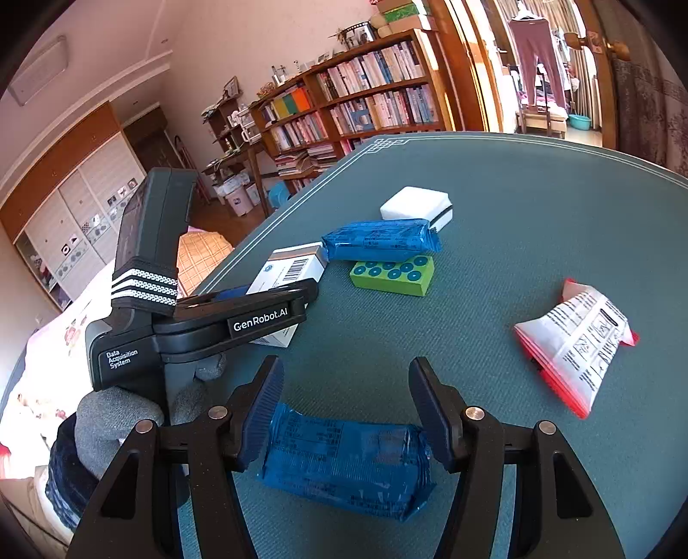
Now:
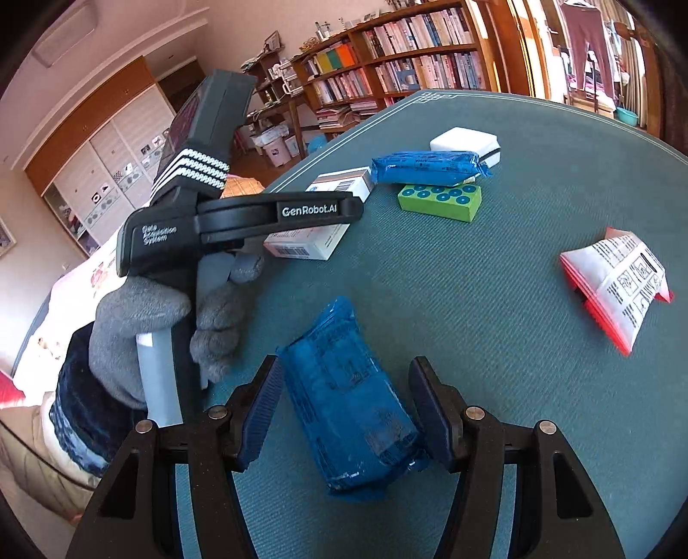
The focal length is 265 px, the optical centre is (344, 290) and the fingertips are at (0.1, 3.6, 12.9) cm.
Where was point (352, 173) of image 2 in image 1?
[305, 250]
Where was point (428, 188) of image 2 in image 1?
[379, 264]
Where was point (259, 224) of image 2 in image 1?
[213, 344]
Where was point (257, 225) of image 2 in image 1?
[211, 345]
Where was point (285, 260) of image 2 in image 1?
[248, 346]
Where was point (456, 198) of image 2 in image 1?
[407, 274]
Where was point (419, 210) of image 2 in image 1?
[372, 287]
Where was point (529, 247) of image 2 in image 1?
[483, 318]
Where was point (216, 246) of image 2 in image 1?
[177, 362]
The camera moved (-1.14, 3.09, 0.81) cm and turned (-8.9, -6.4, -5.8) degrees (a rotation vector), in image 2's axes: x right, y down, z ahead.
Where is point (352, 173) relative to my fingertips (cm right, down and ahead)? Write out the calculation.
Same point in image 1: (305, 250)
Lens distortion: too large to triangulate
Estimated depth ≈ 22.5 cm
Right of the camera ≈ 0.8 cm
Down from the camera ≈ -10.7 cm
From the fingertips = (right, down, depth) - fingertips = (0.8, -10.7, 22.5) - (0.1, 3.6, 12.9) = (0.7, -14.3, 9.6) cm
Between the fingers? no
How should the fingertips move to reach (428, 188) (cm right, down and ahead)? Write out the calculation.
Same point in image 1: (379, 264)
Lens distortion: too large to triangulate
Estimated depth ≈ 18.3 cm
Right of the camera ≈ 6.4 cm
Down from the camera ≈ -7.8 cm
From the fingertips = (right, down, depth) - fingertips = (6.4, -7.8, 18.3) - (0.1, 3.6, 12.9) = (6.3, -11.4, 5.4) cm
Between the fingers? no
